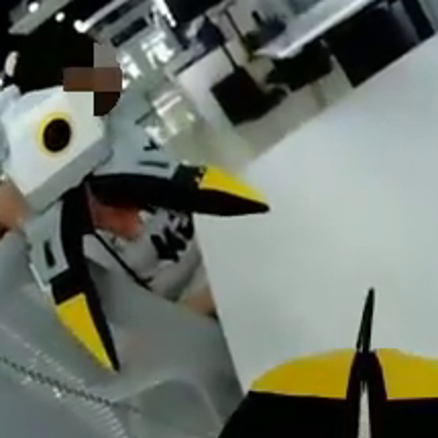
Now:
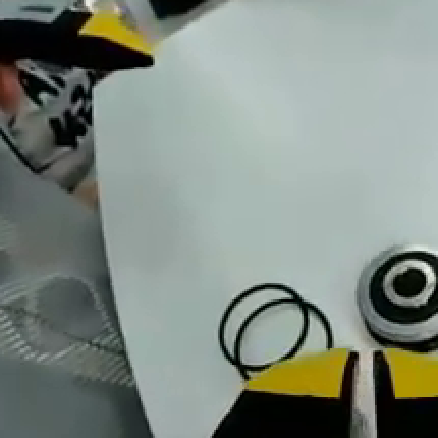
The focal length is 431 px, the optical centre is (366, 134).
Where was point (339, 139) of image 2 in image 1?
[429, 249]
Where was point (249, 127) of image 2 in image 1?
[348, 244]
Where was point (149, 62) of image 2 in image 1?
[264, 208]
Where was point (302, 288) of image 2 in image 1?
hidden
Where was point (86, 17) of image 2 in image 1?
[201, 171]
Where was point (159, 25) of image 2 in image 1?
[237, 133]
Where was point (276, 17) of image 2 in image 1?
[355, 133]
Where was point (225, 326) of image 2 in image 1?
hidden
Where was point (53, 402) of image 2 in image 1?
out of view
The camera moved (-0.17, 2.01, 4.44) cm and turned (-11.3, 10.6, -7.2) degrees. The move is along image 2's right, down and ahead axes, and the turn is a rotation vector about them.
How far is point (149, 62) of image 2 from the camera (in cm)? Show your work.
Match in image 1: (264, 208)
Lens distortion: too large to triangulate
Depth ≈ 20.6 cm
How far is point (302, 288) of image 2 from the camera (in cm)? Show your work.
Match in image 1: hidden, so can't triangulate
Depth ≈ 18.4 cm
